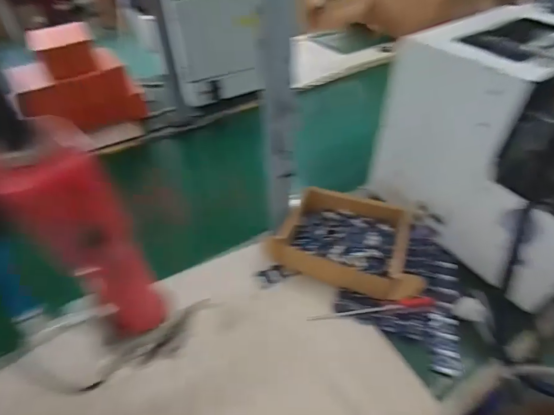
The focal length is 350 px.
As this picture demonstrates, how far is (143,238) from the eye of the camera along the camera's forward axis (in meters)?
0.73

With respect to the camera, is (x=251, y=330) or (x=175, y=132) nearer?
(x=251, y=330)

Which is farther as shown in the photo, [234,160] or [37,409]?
[234,160]

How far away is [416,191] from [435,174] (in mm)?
46

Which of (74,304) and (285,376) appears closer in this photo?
(74,304)

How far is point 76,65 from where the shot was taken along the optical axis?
74.5 centimetres

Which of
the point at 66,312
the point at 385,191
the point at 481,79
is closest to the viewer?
the point at 66,312

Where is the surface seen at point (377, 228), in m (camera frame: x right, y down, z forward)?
(0.148, 0.032, 0.522)

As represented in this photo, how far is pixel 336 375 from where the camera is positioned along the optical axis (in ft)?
1.50

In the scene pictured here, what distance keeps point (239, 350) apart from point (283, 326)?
0.07 meters

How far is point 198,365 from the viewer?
416 mm

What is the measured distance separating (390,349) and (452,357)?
0.07 m

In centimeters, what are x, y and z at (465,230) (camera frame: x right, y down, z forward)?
(25.6, 3.1, 48.5)

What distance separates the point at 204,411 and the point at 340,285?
23.1cm

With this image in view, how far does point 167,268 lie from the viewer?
77.2 centimetres

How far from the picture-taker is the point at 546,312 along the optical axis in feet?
1.50

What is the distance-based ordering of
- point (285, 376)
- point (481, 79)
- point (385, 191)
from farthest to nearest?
point (385, 191), point (285, 376), point (481, 79)

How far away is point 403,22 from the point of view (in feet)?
3.43

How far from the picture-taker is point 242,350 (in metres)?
0.45

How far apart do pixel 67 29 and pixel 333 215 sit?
0.78 m

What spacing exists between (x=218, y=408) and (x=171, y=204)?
0.48 meters

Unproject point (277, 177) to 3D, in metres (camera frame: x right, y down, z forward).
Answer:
(-0.001, -0.042, 0.490)

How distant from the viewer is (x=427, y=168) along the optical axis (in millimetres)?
497
